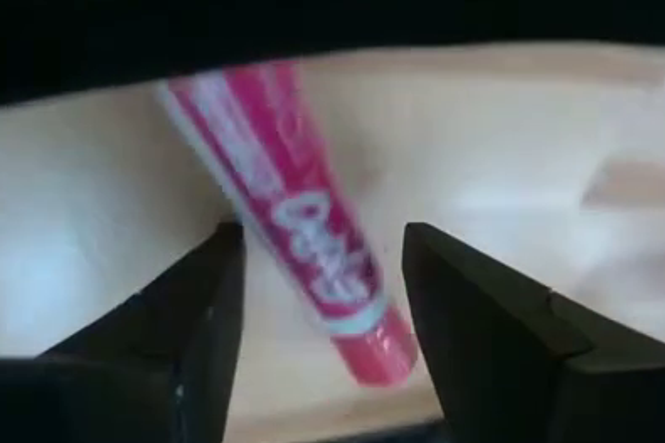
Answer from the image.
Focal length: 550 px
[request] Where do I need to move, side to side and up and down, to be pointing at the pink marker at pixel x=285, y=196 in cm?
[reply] 0.9 to the left; 2.1 up
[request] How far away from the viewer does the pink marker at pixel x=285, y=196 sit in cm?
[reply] 8.5
